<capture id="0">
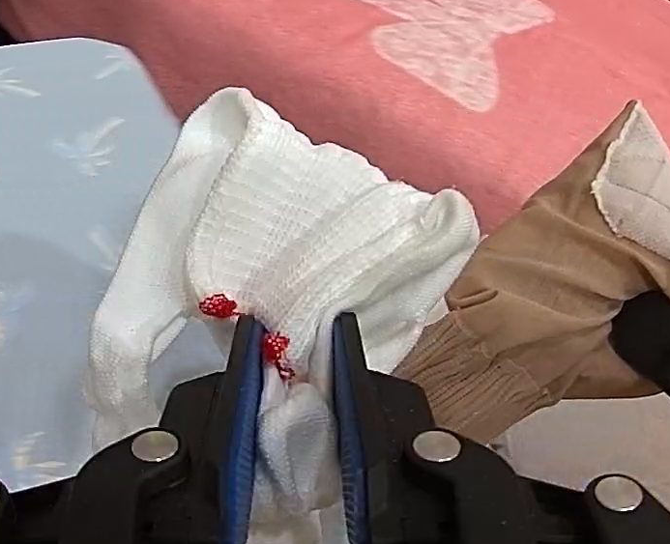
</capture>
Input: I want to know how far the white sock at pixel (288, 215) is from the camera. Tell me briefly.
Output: Looks like 126 mm.
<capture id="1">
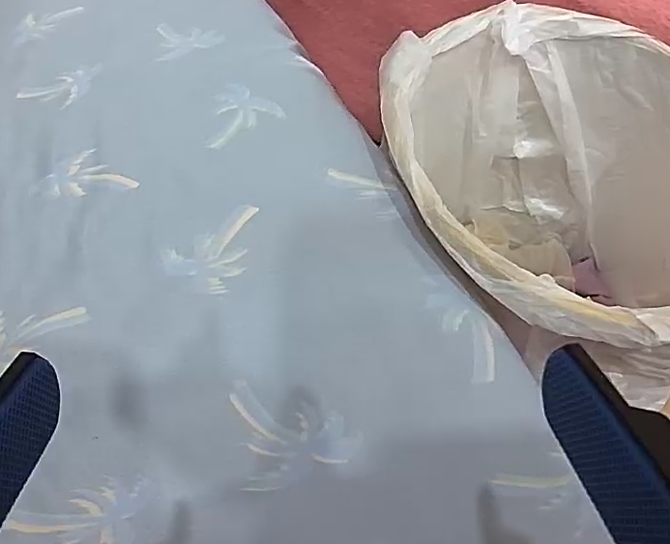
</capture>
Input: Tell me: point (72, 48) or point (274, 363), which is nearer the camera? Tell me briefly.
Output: Looks like point (274, 363).
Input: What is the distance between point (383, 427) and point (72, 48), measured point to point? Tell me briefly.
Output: I'd say 308 mm.
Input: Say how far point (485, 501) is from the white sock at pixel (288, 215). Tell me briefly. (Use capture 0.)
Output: Around 76 mm, point to point.
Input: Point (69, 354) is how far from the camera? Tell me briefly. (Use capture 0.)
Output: About 256 mm from the camera.
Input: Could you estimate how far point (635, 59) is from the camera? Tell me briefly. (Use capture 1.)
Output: Point (635, 59) sits about 352 mm away.
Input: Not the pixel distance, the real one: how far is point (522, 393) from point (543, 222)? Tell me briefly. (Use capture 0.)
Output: Close to 43 mm.
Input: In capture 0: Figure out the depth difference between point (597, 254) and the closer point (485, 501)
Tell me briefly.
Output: About 69 mm.
